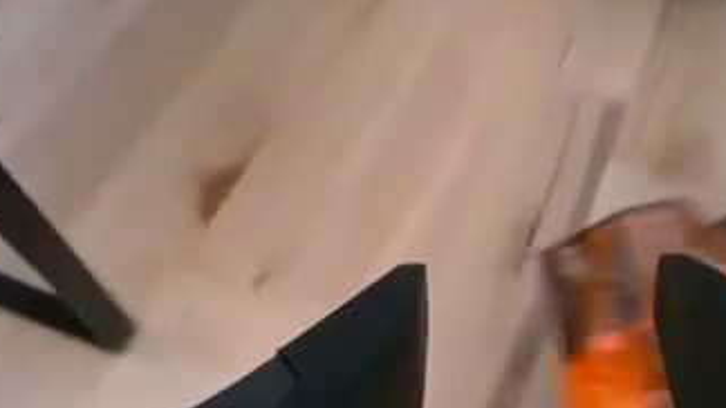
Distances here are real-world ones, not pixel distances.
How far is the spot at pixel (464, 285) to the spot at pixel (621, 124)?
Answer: 102 mm
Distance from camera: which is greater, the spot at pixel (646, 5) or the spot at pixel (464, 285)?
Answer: the spot at pixel (646, 5)
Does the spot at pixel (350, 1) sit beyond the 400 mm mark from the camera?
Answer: no
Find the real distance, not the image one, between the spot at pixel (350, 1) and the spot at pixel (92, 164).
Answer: 132 mm
